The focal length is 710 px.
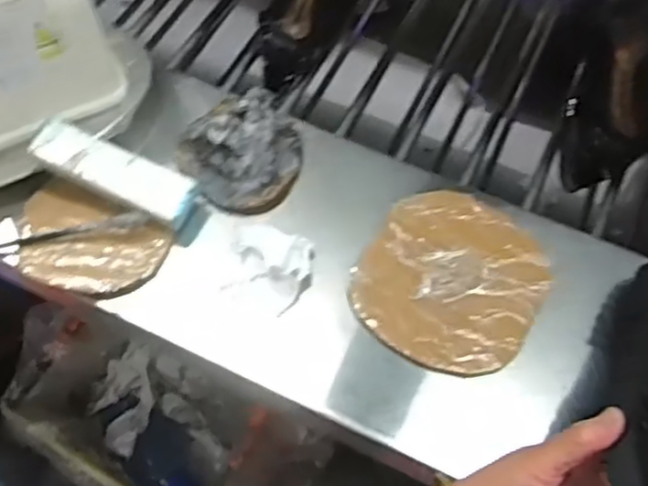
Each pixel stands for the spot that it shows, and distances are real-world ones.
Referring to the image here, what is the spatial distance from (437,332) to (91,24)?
37.3 cm

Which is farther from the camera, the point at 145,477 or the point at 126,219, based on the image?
the point at 145,477

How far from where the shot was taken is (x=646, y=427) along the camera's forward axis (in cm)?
46.3

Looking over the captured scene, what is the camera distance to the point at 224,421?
3.076ft

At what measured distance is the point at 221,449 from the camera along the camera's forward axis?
36.44 inches

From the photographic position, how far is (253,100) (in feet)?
1.991

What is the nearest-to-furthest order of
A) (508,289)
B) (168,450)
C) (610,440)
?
(610,440) → (508,289) → (168,450)

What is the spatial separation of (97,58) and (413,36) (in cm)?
85.3

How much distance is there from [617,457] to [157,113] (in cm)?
51.2

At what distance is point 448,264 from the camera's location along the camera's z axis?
0.578 metres

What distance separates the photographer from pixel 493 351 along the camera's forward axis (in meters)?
0.548

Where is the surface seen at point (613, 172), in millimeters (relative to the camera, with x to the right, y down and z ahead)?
(276, -67, 678)

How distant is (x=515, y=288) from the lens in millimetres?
568

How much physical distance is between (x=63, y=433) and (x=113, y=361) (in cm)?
12.7

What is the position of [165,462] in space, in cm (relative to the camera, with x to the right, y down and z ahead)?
(-19.5, 27.0, 87.8)

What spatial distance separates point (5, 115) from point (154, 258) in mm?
172

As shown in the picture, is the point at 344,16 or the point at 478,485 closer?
the point at 478,485

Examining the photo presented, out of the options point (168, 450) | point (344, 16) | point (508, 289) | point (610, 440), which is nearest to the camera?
point (610, 440)

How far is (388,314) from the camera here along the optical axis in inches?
22.40

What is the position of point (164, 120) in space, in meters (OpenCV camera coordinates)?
(-0.160, -0.123, 0.715)

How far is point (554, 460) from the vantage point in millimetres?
439

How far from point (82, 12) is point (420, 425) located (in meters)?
0.647

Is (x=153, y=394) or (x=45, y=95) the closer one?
(x=45, y=95)
